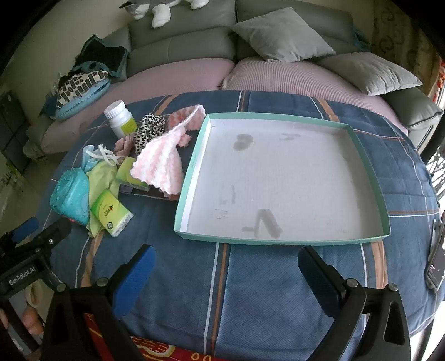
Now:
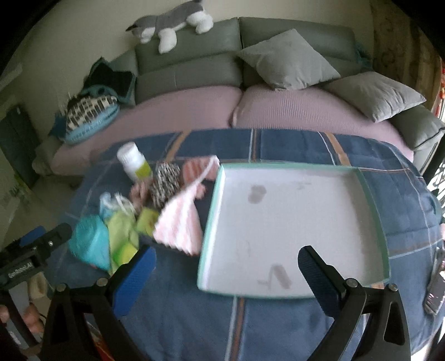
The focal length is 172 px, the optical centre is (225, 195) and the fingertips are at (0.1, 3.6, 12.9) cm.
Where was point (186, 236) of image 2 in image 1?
[165, 176]
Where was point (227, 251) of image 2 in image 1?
[210, 195]
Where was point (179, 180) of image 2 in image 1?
[164, 128]
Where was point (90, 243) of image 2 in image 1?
[69, 192]
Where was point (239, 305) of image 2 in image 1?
[221, 253]
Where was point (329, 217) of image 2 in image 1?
[320, 168]
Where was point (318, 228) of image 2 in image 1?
[309, 178]
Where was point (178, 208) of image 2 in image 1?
[159, 148]
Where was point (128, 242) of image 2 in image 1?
[108, 191]
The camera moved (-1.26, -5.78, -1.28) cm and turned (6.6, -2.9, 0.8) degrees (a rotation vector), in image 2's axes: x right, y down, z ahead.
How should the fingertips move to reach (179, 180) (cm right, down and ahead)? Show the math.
In image 1: (164, 128)
Lens distortion: too large to triangulate
Estimated depth ≈ 33.0 cm
Right of the camera ≈ -9.1 cm
Down from the camera ≈ -3.2 cm
From the fingertips = (right, down, depth) − fingertips = (-9.1, -3.2, 33.0) − (0.1, 3.6, 12.9) = (-9.2, -6.8, 20.1) cm
Between the fingers? no
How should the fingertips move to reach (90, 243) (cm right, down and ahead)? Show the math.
In image 1: (69, 192)
Lens distortion: too large to triangulate
Estimated depth ≈ 20.4 cm
Right of the camera ≈ -21.6 cm
Down from the camera ≈ 7.7 cm
From the fingertips = (right, down, depth) − fingertips = (-21.6, 7.7, 20.4) − (0.1, 3.6, 12.9) = (-21.7, 4.1, 7.5) cm
Between the fingers? no
